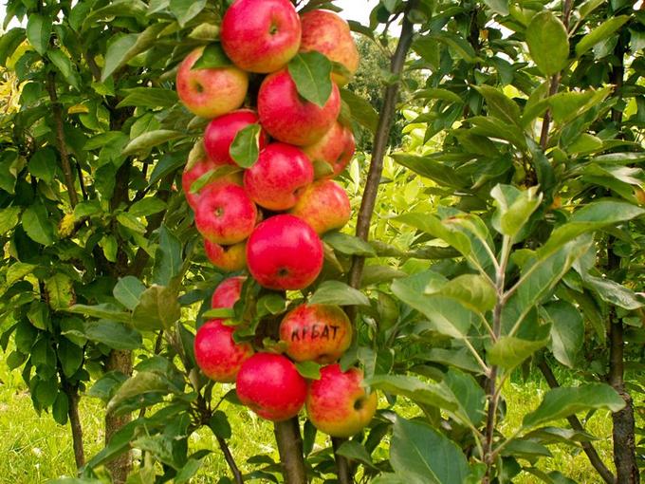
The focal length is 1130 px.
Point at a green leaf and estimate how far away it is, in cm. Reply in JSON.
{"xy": [573, 402], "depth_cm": 97.2}
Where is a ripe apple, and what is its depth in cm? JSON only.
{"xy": [294, 111], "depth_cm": 106.5}
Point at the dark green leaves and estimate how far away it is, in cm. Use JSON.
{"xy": [547, 43], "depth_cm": 123.3}
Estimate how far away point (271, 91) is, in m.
1.078
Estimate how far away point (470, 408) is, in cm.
102.4
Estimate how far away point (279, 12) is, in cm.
106.9
